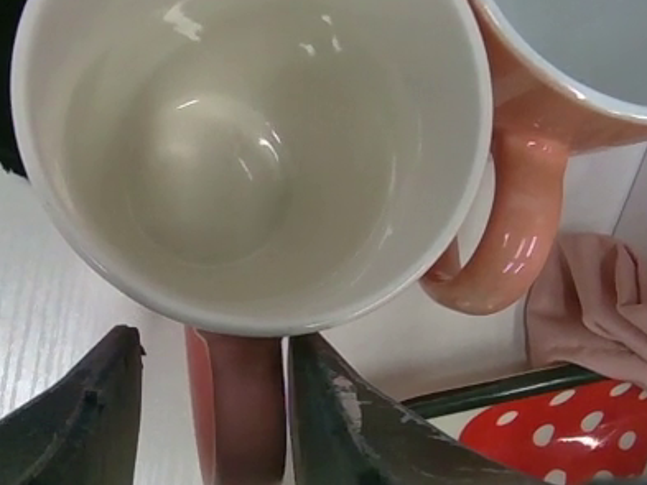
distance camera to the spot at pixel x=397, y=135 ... 0.143 m
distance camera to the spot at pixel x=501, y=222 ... 0.154 m
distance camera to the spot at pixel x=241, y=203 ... 0.177 m
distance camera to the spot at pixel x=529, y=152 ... 0.154 m
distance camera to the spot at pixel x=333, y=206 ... 0.159 m
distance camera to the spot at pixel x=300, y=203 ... 0.171 m
